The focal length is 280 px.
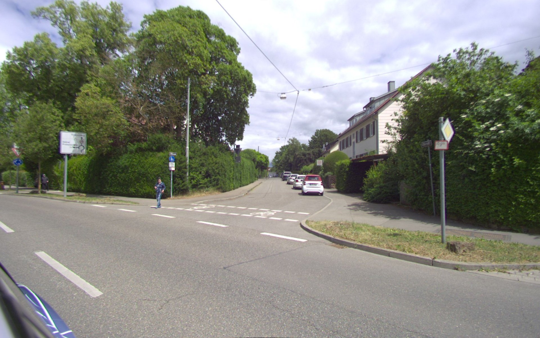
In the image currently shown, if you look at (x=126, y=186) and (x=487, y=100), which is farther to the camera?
(x=126, y=186)

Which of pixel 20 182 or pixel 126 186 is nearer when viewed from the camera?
pixel 126 186

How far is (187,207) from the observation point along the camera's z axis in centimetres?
1439

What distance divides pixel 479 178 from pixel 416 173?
133 inches

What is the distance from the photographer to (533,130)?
7.60m

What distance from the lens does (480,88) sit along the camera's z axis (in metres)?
9.48

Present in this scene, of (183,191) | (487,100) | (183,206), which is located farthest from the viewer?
(183,191)

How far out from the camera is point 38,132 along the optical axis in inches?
881

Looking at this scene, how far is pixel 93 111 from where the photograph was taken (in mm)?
19681

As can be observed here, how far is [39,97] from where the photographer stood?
1310 inches

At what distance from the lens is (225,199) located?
18.4m

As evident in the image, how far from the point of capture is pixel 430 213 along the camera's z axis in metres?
11.1

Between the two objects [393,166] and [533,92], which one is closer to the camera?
[533,92]

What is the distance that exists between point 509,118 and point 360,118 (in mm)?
30199

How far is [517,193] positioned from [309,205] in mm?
8786

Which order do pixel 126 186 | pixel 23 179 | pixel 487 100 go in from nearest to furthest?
pixel 487 100 < pixel 126 186 < pixel 23 179

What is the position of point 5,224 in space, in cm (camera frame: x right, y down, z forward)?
(-775, 162, 836)

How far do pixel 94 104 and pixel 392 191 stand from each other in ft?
63.5

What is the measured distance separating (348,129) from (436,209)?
2872 cm

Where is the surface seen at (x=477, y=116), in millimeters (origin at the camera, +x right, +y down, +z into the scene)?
(6694, -1594, 8868)

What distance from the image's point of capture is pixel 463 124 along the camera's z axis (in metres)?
9.36

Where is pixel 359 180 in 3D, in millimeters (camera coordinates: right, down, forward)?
(7187, 898, 21453)

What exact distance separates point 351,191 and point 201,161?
11710 millimetres
